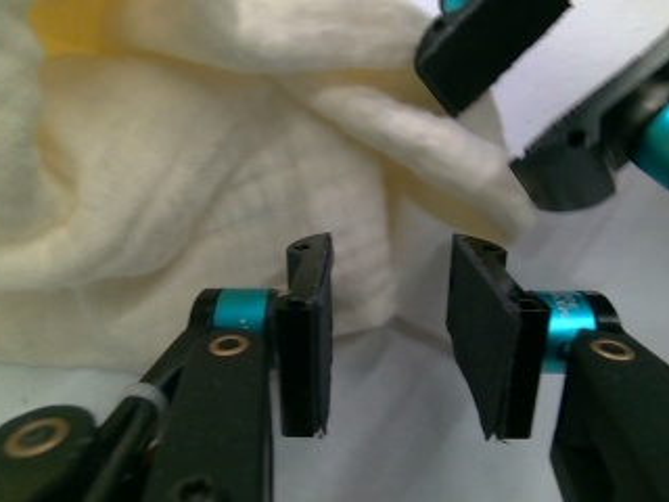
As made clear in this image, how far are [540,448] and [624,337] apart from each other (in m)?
0.05

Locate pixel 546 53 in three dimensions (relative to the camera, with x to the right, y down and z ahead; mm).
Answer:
(96, -90, 202)

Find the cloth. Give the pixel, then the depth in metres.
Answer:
(164, 210), 0.096 metres

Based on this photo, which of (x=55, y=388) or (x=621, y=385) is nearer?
(x=621, y=385)

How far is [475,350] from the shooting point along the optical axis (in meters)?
0.09

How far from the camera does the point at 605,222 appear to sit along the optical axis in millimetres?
150

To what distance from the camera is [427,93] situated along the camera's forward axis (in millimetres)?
119

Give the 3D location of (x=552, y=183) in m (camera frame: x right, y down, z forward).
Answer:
(0.046, -0.014, 0.095)

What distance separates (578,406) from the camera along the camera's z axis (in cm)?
6.7

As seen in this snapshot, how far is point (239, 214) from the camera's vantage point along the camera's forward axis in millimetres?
96

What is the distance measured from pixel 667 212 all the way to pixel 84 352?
0.18 m

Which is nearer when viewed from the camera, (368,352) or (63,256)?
(63,256)

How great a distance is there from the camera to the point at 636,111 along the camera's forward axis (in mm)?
87

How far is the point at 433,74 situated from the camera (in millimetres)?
107

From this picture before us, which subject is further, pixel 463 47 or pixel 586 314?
pixel 463 47

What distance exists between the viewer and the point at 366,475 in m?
0.10

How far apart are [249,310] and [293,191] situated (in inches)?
1.27

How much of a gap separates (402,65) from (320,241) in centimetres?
5.3
